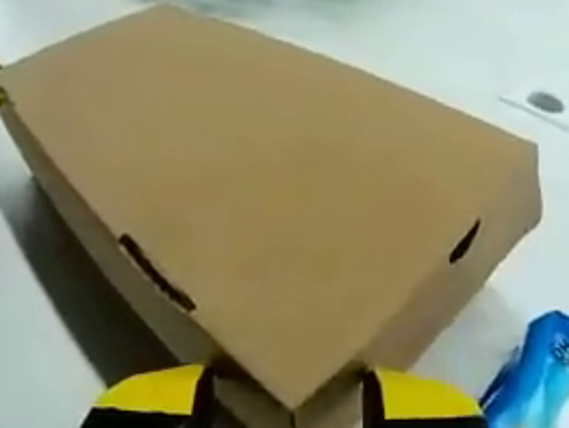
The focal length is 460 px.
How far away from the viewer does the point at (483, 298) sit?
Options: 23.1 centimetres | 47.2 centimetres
23.1 centimetres
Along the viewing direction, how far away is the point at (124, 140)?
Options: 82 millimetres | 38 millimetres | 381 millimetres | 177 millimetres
177 millimetres
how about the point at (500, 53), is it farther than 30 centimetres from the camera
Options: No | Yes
Yes
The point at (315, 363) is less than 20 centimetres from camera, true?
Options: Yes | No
Yes
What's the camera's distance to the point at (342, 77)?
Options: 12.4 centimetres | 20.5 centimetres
20.5 centimetres
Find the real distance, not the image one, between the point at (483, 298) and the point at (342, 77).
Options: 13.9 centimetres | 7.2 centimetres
13.9 centimetres
